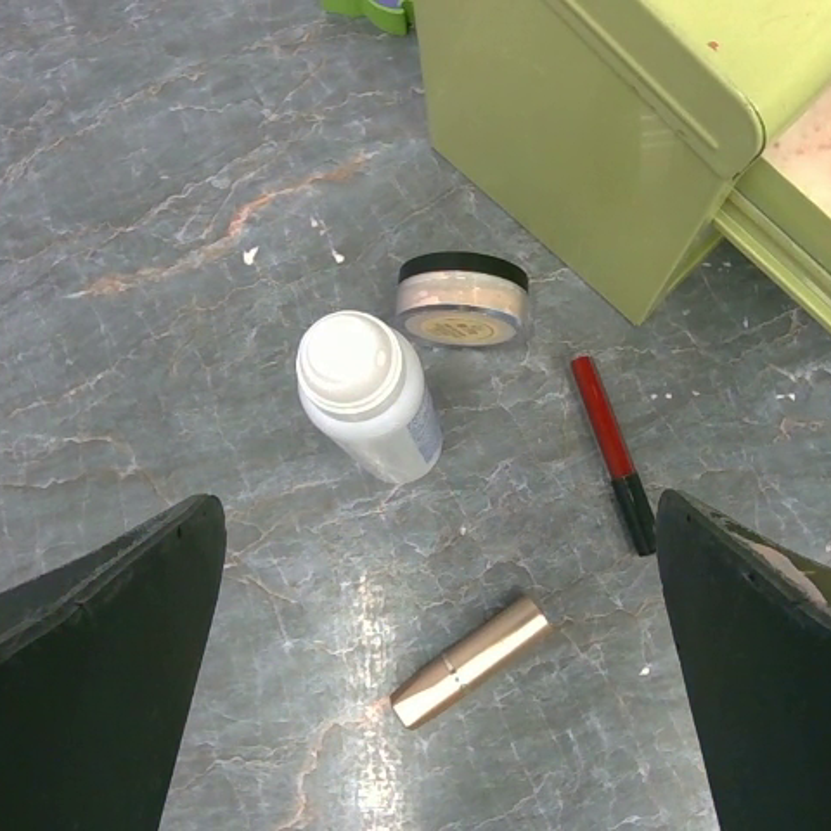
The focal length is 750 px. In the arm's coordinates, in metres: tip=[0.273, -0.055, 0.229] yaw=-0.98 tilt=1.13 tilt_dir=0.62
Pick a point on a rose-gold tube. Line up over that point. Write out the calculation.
Rose-gold tube: at (508, 632)
Spot straight below the gripper: (467, 568)
Gap right in the picture ≈ 0.018 m
Gap up in the picture ≈ -0.030 m
Picture right, in the arm's axes = (cos(yaw), sin(yaw)) = (cos(-0.98), sin(-0.98)) = (0.557, -0.830)
Picture up, in the arm's axes = (-sin(yaw), cos(yaw)) = (0.830, 0.557)
Move = gap right × picture right + gap up × picture up = 0.018 × (0.557, -0.830) + (-0.030) × (0.830, 0.557) = (-0.015, -0.032) m
Target = tip + move = (0.273, -0.055) + (-0.015, -0.032) = (0.258, -0.087) m
Distance to move = √((-0.015)² + (-0.032)²) = 0.035 m
Lined up before the move (within 0.02 m)? 0.035 ≥ 0.02, so no
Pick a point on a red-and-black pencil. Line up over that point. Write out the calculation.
Red-and-black pencil: at (636, 511)
Spot straight below the gripper: (467, 568)
Gap right in the picture ≈ 0.080 m
Gap up in the picture ≈ 0.024 m
Picture right, in the arm's axes = (cos(yaw), sin(yaw)) = (cos(-0.98), sin(-0.98)) = (0.557, -0.830)
Picture up, in the arm's axes = (-sin(yaw), cos(yaw)) = (0.830, 0.557)
Move = gap right × picture right + gap up × picture up = 0.080 × (0.557, -0.830) + 0.024 × (0.830, 0.557) = (0.064, -0.053) m
Target = tip + move = (0.273, -0.055) + (0.064, -0.053) = (0.337, -0.108) m
Distance to move = √(0.064² + (-0.053)²) = 0.083 m
Lined up before the move (within 0.02 m)? 0.083 ≥ 0.02, so no
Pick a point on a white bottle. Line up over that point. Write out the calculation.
White bottle: at (360, 373)
Spot straight below the gripper: (467, 568)
Gap right in the picture ≈ -0.027 m
Gap up in the picture ≈ 0.051 m
Picture right, in the arm's axes = (cos(yaw), sin(yaw)) = (cos(-0.98), sin(-0.98)) = (0.557, -0.830)
Picture up, in the arm's axes = (-sin(yaw), cos(yaw)) = (0.830, 0.557)
Move = gap right × picture right + gap up × picture up = -0.027 × (0.557, -0.830) + 0.051 × (0.830, 0.557) = (0.027, 0.051) m
Target = tip + move = (0.273, -0.055) + (0.027, 0.051) = (0.300, -0.004) m
Distance to move = √(0.027² + 0.051²) = 0.058 m
Lined up before the move (within 0.02 m)? 0.058 ≥ 0.02, so no
